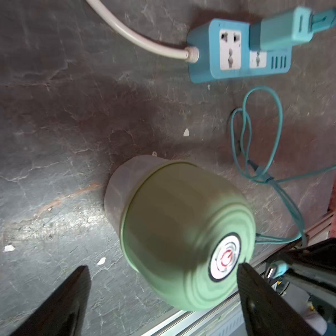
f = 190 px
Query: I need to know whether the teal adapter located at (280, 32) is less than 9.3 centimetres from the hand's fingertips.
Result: no
